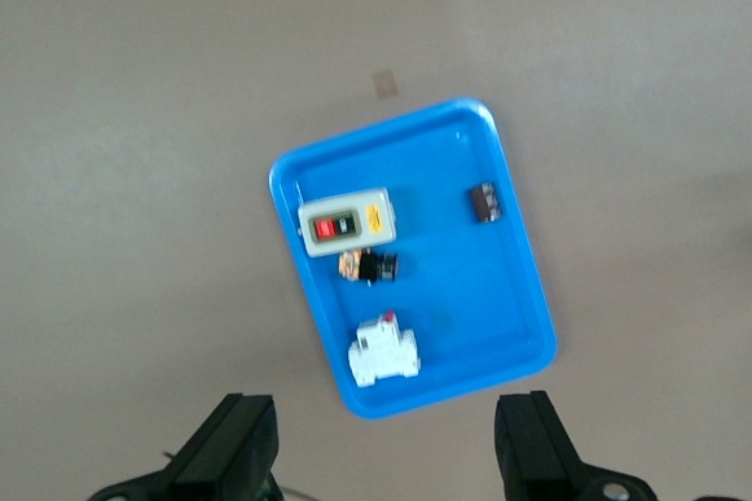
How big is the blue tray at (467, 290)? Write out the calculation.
True size ≈ 33.0 cm
Edge pixels: (373, 125), (454, 396)
Size in pixels = √((454 − 373)² + (396 − 125)²) = 283 px
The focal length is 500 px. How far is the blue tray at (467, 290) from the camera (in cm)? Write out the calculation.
Depth = focal length × true size ÷ size in pixels = 500 × 33.0 ÷ 283 = 58.3 cm
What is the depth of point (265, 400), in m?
0.181
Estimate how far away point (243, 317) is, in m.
0.618
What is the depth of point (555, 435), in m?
0.153
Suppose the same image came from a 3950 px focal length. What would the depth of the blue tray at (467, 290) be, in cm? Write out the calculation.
Depth = focal length × true size ÷ size in pixels = 3950 × 33.0 ÷ 283 = 460.6 cm
